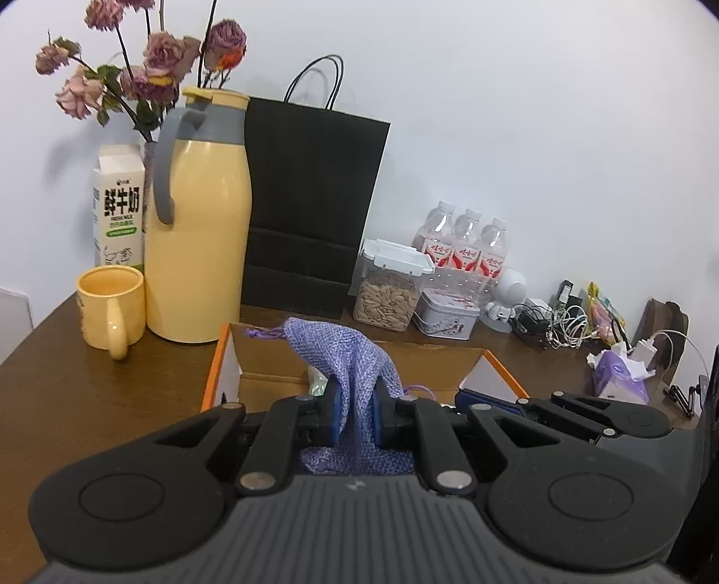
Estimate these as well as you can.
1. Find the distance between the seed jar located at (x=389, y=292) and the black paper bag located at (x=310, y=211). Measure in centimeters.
17.9cm
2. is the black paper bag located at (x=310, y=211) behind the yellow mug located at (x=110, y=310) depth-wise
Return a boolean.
true
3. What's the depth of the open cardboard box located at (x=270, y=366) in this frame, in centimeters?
36.8cm
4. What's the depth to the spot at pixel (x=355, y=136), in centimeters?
44.9cm
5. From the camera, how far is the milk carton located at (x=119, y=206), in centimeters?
37.9cm
